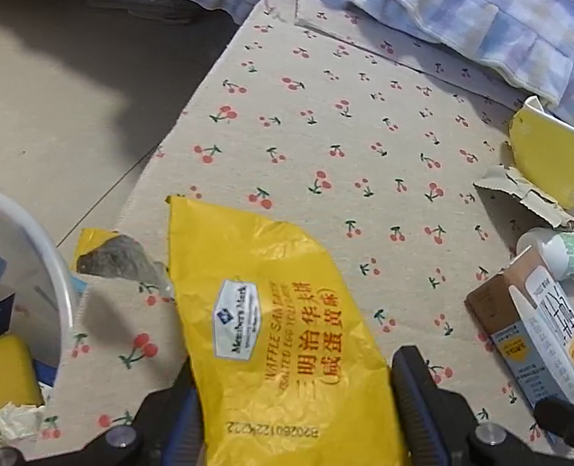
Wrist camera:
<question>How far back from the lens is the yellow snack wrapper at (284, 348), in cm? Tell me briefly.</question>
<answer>That's 11.0 cm.</answer>
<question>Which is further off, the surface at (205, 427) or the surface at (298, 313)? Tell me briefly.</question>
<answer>The surface at (298, 313) is farther.</answer>
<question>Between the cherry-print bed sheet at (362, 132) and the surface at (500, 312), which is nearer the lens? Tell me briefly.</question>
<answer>Looks like the surface at (500, 312).</answer>
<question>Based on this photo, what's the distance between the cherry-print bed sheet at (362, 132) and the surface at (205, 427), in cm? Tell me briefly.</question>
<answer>It's about 23.8 cm.</answer>
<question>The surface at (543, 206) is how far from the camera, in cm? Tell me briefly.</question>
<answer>It's roughly 24.8 cm from the lens.</answer>
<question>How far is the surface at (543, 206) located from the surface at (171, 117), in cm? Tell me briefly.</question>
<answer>About 58.7 cm, straight-line.</answer>
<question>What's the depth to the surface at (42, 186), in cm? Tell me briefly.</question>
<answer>It's roughly 53.5 cm from the lens.</answer>
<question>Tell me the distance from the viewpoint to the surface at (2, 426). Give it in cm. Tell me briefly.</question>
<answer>Maybe 20.9 cm.</answer>
